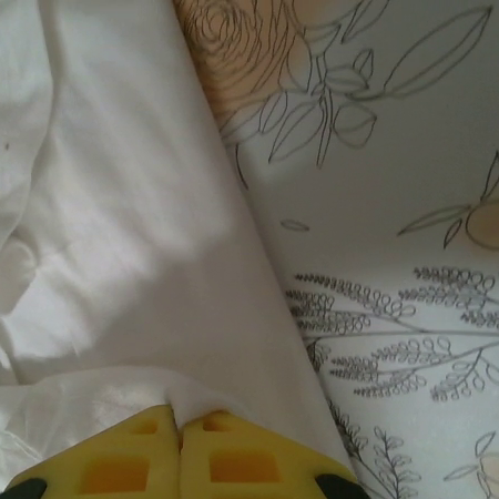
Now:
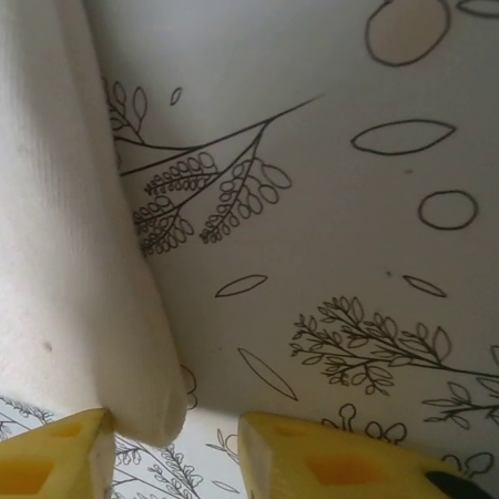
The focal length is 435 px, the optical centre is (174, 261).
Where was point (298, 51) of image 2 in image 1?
out of view
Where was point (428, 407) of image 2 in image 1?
out of view
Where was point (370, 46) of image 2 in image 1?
out of view
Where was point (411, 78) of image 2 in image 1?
out of view
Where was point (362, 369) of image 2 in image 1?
out of view
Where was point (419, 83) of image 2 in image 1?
out of view
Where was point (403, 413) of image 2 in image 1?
out of view
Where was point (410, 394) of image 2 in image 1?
out of view
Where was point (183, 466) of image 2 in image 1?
out of view
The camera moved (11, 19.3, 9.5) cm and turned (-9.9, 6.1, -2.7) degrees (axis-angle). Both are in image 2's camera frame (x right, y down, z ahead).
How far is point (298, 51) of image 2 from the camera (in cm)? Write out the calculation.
Match in image 1: out of view, so can't triangulate
Depth: about 5.5 cm
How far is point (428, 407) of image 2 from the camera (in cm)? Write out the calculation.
Match in image 1: out of view, so can't triangulate
Depth: about 6.8 cm
